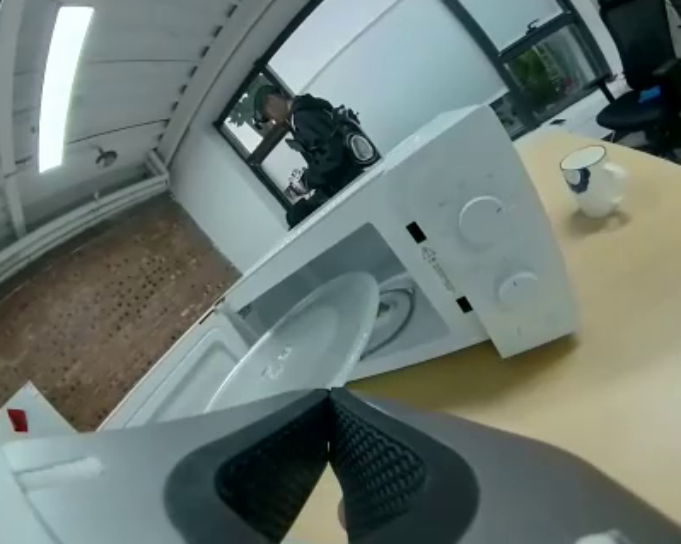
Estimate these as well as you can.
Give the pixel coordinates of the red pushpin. Not in this picture
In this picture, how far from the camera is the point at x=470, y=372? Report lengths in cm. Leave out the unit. 28.7
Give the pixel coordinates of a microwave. x=478, y=248
